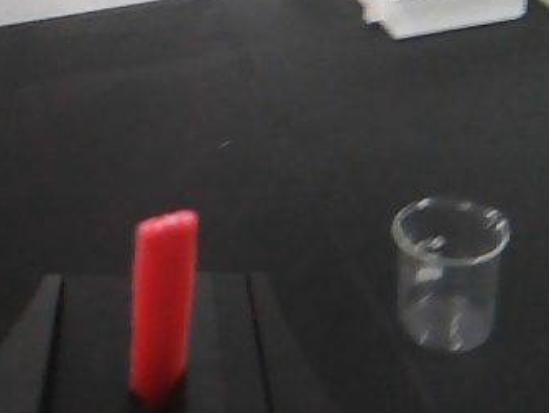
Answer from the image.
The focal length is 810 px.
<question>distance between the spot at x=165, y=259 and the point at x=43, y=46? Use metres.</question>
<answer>approx 0.820m</answer>
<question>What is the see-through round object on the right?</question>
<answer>It looks like a small clear beaker or cup.</answer>
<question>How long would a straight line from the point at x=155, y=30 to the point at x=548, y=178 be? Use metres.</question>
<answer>Somewhere around 0.439m.</answer>
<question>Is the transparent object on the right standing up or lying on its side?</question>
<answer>It is standing upright.</answer>
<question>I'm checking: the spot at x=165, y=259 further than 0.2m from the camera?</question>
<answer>No.</answer>
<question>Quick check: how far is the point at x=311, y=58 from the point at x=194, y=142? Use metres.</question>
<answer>They're about 0.174m apart.</answer>
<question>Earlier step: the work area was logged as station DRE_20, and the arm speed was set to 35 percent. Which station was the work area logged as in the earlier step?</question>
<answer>The work area was logged as station DRE_20.</answer>
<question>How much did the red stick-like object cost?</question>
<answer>I can't tell the red object's price from a photo.</answer>
